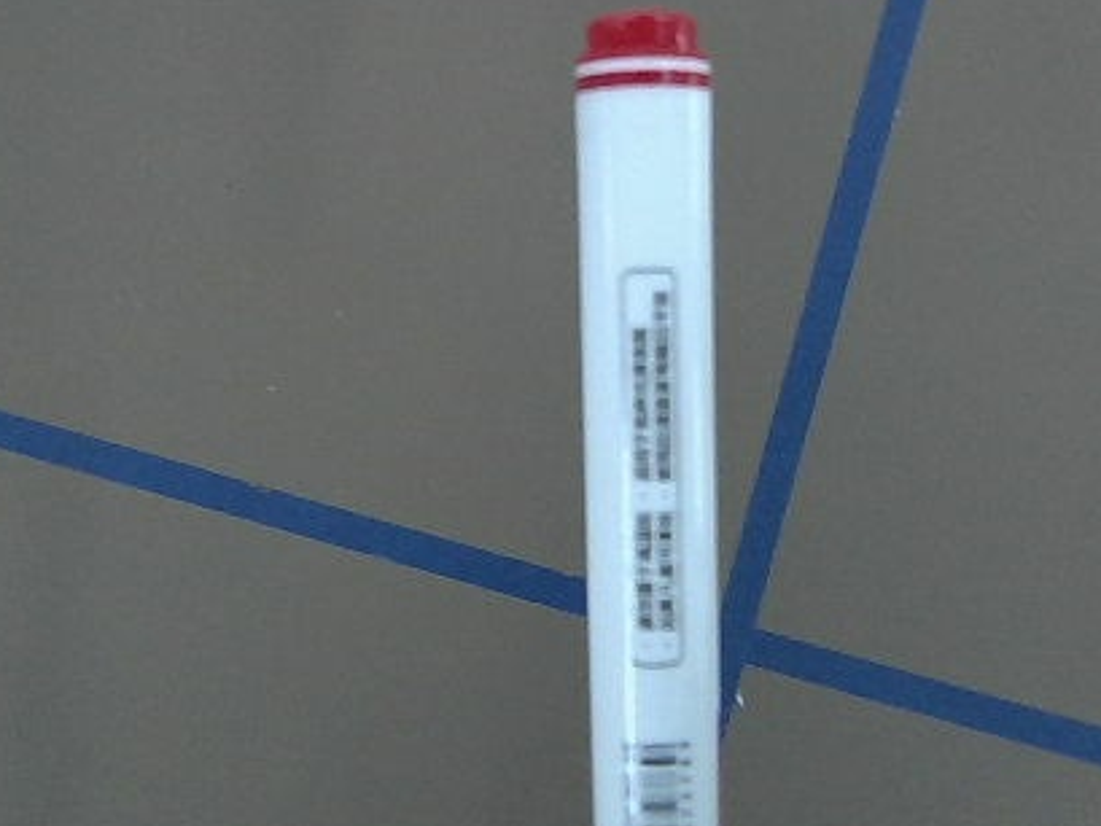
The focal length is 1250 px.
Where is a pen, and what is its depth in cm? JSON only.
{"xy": [642, 76], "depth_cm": 12.6}
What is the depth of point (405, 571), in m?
0.343
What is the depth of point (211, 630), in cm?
34.5
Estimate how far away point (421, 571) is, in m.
0.342
